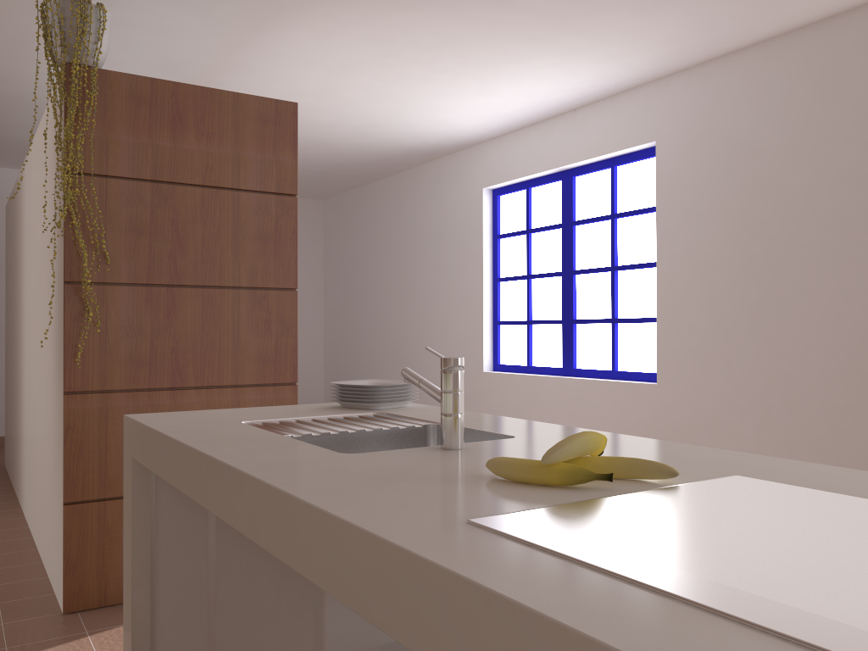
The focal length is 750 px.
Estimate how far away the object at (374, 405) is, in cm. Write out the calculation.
Endpoints: (338, 403), (410, 403)
Actual size ≈ 21.3 cm
Size in the image = 410 - 338 = 72 px
Depth = focal length · actual size / size in the image = 750 · 21.3 / 72 = 221.9 cm
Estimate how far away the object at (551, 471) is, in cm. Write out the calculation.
Endpoints: (487, 467), (612, 479)
Actual size ≈ 18.2 cm
Size in the image = √((612 - 487)² + (479 - 467)²) = 126 px
Depth = focal length · actual size / size in the image = 750 · 18.2 / 126 = 108.3 cm
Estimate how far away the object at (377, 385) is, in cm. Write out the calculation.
Endpoints: (331, 386), (413, 386)
Actual size ≈ 24.1 cm
Size in the image = 413 - 331 = 82 px
Depth = focal length · actual size / size in the image = 750 · 24.1 / 82 = 220.4 cm
